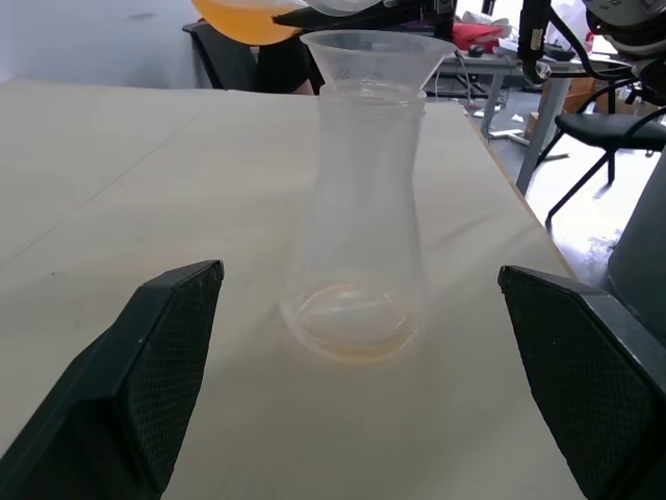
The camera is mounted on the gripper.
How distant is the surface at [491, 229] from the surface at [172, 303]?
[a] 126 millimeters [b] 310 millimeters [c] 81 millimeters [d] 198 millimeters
[b]
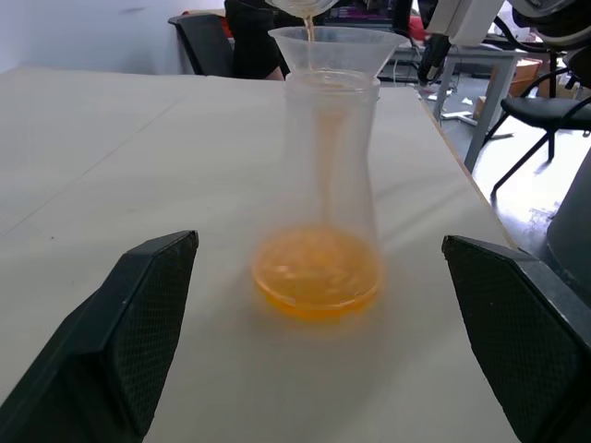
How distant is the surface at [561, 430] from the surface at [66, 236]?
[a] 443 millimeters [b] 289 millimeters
[b]
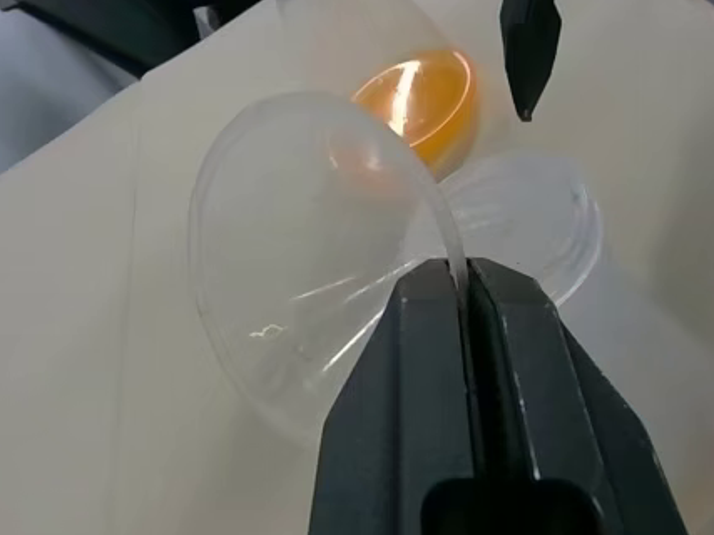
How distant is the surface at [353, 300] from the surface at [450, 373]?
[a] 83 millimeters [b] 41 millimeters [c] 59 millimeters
[a]
